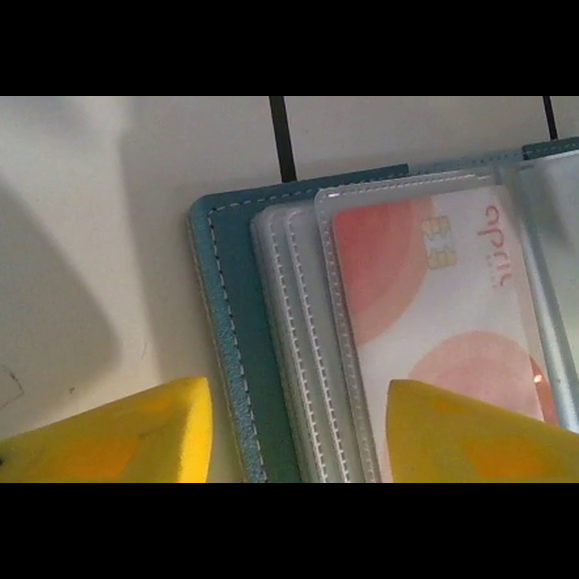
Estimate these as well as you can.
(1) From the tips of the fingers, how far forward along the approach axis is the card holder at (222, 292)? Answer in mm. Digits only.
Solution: 15
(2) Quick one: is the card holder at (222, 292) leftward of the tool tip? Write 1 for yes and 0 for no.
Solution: 1
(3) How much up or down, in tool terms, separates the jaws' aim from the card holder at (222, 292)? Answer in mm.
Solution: up 14
